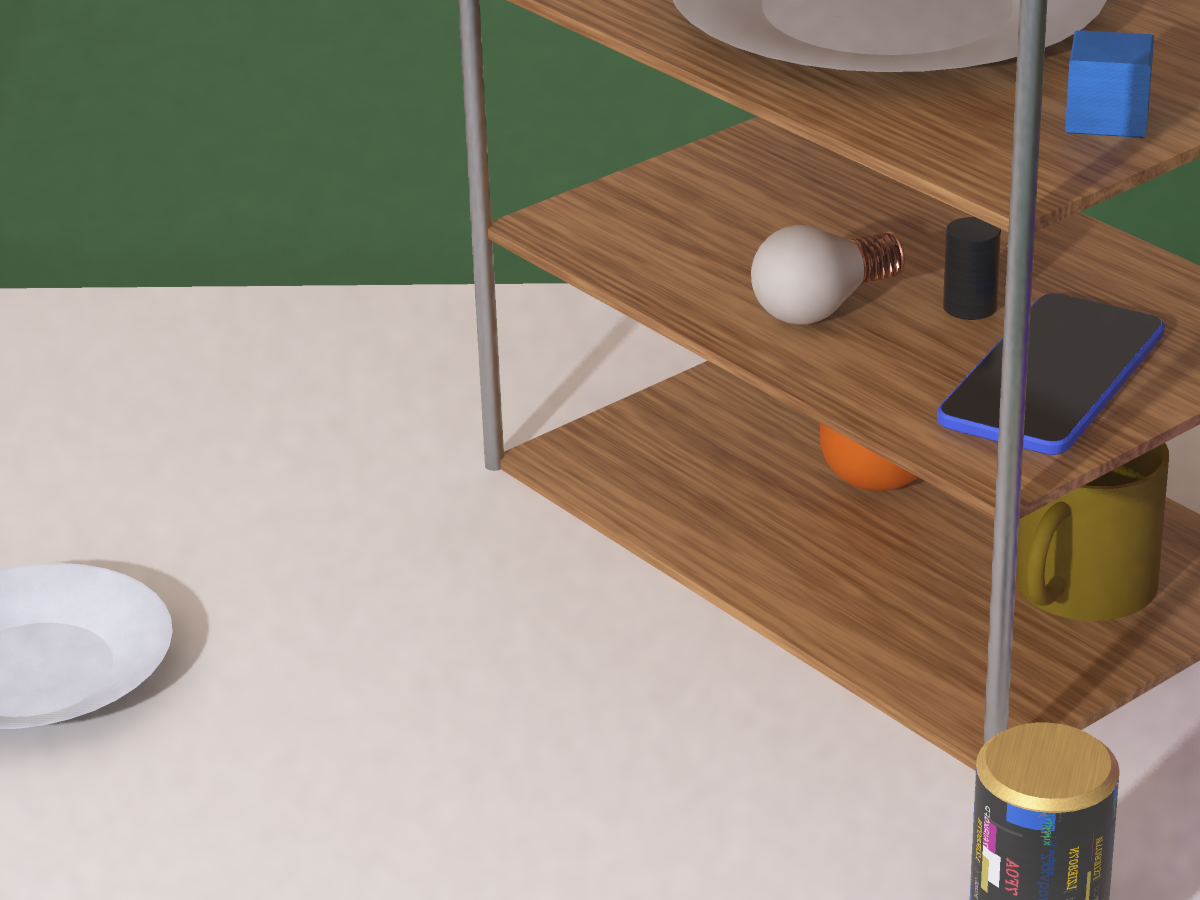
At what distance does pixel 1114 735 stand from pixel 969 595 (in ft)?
0.465

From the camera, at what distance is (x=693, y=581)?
171.0 centimetres

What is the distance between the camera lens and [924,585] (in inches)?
66.90

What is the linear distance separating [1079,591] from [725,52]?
366mm

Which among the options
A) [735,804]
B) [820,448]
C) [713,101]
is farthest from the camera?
[713,101]

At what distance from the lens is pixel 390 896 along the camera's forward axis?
1.488 meters

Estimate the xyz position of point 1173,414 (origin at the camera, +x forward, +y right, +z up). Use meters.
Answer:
(1.543, 0.300, 0.019)

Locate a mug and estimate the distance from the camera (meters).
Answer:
[1098,544], 1.637 meters

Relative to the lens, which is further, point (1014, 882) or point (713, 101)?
point (713, 101)

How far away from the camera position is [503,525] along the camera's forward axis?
70.05 inches

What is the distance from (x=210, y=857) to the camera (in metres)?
1.519

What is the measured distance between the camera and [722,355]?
63.35 inches

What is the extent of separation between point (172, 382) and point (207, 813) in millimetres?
460

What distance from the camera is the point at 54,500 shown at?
1818mm

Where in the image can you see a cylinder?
(971, 268)

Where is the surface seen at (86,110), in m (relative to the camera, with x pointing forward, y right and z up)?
(4.352, -0.758, 0.501)

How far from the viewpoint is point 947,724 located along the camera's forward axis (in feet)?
5.203

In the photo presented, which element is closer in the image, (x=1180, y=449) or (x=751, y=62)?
(x=751, y=62)

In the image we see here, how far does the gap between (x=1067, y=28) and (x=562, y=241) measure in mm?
343
